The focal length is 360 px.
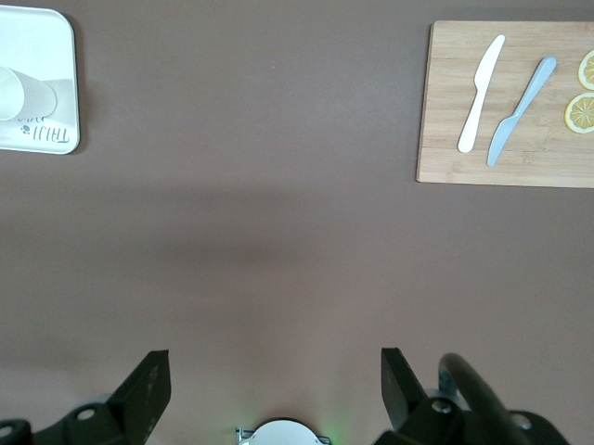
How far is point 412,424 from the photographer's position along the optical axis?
0.10 m

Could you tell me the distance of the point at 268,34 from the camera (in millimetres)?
552

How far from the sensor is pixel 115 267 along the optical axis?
65.1 centimetres

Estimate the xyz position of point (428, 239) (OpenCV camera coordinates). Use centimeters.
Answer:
(22.1, 2.7, 61.2)

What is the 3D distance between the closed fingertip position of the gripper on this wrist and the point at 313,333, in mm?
519

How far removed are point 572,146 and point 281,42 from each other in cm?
48.3

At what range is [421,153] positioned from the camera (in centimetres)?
57.0

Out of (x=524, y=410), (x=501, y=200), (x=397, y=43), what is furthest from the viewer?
(x=524, y=410)

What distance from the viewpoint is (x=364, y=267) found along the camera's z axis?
0.63m

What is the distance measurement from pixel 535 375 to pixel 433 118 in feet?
1.68

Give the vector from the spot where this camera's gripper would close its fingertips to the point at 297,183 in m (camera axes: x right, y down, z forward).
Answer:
(0.008, -0.128, 0.438)

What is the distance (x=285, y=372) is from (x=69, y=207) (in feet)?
1.62

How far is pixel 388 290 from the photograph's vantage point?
0.64m

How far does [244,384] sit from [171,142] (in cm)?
47.0

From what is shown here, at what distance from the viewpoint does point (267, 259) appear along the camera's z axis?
0.63 metres

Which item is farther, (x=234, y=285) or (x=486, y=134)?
(x=234, y=285)

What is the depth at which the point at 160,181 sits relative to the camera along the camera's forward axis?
612 mm

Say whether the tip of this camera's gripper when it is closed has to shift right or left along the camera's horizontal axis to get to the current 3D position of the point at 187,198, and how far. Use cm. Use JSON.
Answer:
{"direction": "left", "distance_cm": 18.0}

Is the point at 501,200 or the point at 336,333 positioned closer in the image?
the point at 501,200

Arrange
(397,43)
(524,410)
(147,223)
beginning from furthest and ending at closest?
(524,410) → (147,223) → (397,43)

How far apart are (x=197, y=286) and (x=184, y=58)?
15.21 inches

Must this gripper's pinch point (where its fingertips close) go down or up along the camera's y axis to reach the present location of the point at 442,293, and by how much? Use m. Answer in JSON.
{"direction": "down", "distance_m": 0.063}

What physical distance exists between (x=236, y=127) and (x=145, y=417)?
1.694 ft

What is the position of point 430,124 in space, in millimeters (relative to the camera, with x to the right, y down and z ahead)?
(205, -156, 560)

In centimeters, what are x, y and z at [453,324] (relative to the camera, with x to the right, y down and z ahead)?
(27.8, 18.1, 64.5)

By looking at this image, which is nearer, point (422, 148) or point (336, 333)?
point (422, 148)

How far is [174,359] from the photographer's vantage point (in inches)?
27.06
